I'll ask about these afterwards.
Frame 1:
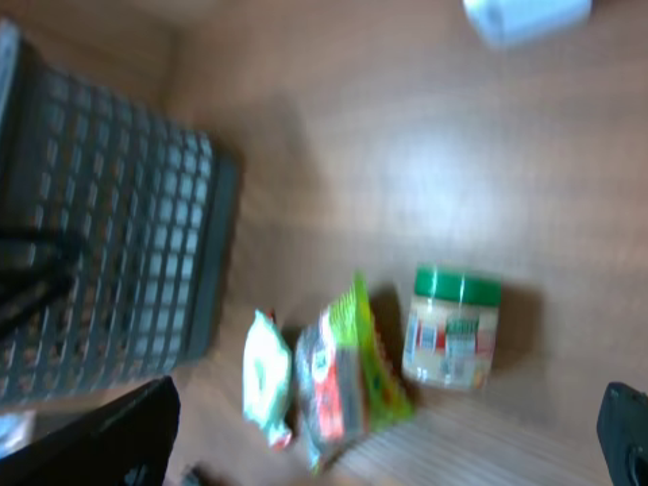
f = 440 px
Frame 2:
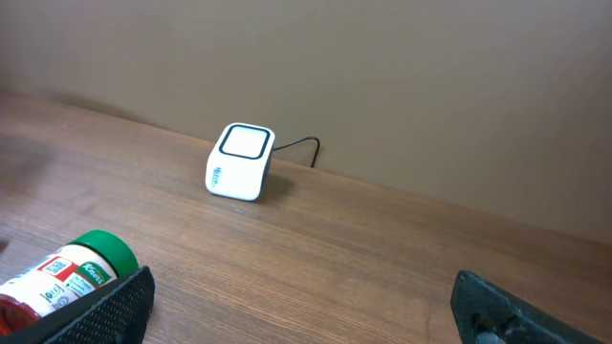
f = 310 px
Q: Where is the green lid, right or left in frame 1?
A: right
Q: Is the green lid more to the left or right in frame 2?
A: left
